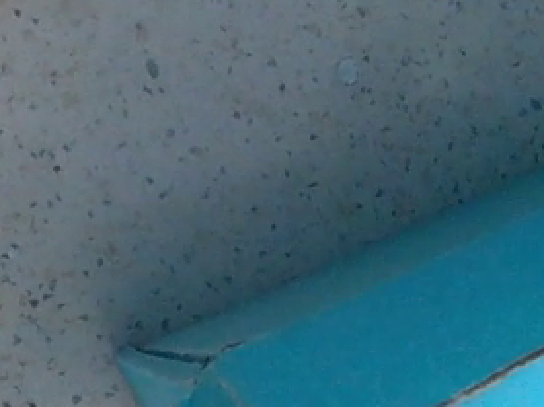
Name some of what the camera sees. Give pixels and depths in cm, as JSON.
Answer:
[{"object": "box", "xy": [484, 322], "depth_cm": 11.5}]

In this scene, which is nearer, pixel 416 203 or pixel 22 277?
pixel 22 277

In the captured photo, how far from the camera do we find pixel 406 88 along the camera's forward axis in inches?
10.12

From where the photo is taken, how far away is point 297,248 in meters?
0.246

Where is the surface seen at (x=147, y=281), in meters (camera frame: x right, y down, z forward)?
(-0.038, 0.024, 0.230)

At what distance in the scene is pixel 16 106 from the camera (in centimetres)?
21.6

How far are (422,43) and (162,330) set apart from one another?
0.127 metres

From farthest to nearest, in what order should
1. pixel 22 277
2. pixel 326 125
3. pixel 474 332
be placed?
pixel 326 125, pixel 22 277, pixel 474 332

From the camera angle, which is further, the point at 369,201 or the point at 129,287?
the point at 369,201

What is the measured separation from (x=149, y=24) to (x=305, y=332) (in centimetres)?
14.2

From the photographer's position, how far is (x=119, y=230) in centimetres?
22.7

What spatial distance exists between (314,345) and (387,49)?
162 millimetres

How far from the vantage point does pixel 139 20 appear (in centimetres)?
22.7

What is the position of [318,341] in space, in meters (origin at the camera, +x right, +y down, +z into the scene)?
(0.007, 0.021, 0.112)

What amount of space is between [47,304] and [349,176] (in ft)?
0.342

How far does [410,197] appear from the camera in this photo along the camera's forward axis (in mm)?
259

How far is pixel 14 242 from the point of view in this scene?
0.217 m

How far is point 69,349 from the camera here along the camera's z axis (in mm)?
222
